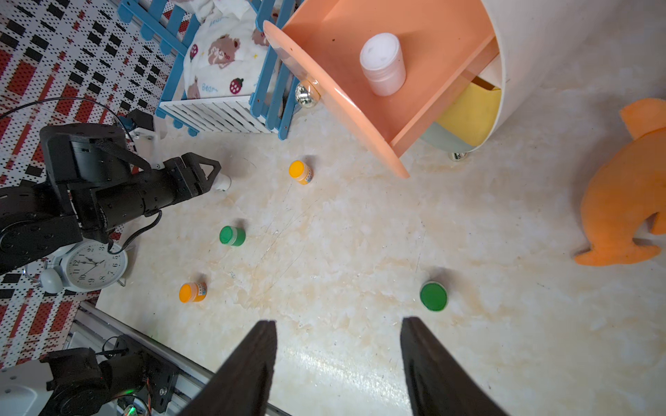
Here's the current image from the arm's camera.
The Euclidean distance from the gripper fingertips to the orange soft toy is thirty-two centimetres.
